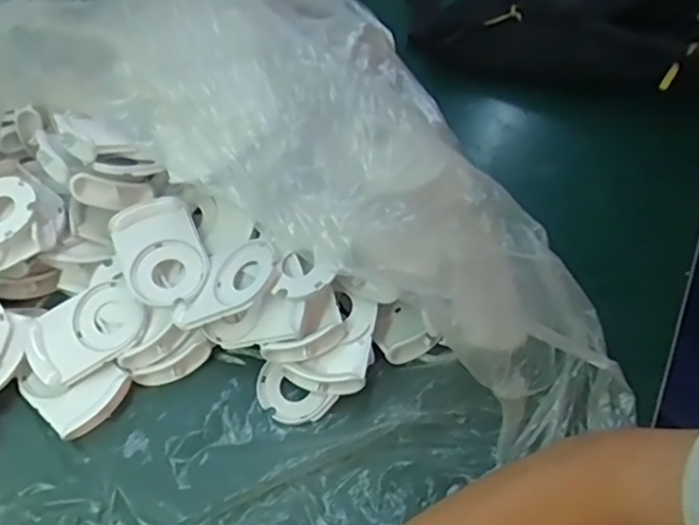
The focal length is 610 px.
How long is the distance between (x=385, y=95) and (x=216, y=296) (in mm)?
176

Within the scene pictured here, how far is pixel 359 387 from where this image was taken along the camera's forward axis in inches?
15.92

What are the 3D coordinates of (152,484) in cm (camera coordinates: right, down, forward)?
(-12.8, 14.4, 39.4)

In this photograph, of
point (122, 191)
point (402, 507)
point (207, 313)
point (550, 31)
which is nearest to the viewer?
point (402, 507)

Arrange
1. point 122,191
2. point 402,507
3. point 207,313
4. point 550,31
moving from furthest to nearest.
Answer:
point 550,31 > point 122,191 > point 207,313 > point 402,507

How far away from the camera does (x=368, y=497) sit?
0.38m

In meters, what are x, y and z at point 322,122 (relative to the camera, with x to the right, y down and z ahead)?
(-0.018, -0.091, 0.394)

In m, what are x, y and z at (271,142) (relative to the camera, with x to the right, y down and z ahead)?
(-0.051, -0.079, 0.400)

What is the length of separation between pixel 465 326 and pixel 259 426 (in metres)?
0.16

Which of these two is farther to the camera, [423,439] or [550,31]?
[550,31]

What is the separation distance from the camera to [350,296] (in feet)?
1.40

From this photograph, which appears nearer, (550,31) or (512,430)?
(512,430)

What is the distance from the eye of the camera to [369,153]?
15.07 inches

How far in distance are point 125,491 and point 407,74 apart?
35.6 cm

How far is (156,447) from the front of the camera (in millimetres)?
407

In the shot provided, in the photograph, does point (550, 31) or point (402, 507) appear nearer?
point (402, 507)

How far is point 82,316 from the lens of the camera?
1.445 feet

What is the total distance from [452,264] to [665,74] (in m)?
0.26

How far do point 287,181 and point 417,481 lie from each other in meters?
0.21

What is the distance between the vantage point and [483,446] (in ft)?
1.31

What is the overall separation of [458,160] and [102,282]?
27.0 centimetres

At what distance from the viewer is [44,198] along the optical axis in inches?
18.22

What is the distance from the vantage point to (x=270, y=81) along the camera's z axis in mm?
412
